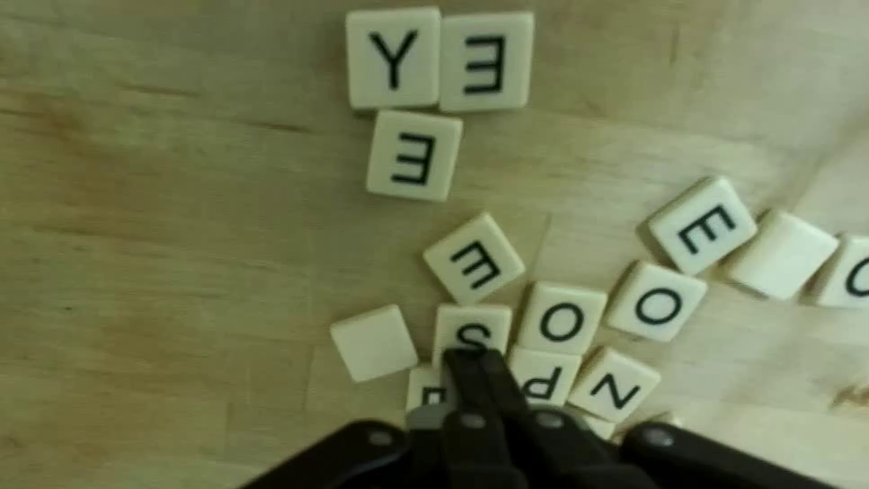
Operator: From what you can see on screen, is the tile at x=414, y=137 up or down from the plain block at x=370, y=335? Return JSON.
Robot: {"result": "up"}
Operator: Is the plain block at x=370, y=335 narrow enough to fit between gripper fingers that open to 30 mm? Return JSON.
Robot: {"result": true}
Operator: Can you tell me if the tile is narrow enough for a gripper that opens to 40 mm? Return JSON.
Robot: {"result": true}
